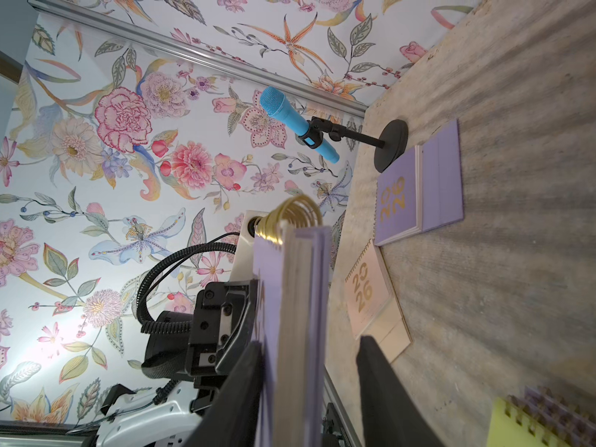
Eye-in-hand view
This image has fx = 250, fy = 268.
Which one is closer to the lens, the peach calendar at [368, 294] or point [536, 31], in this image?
point [536, 31]

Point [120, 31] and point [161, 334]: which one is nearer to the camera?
point [161, 334]

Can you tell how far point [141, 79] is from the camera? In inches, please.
28.7 inches

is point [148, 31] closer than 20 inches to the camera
no

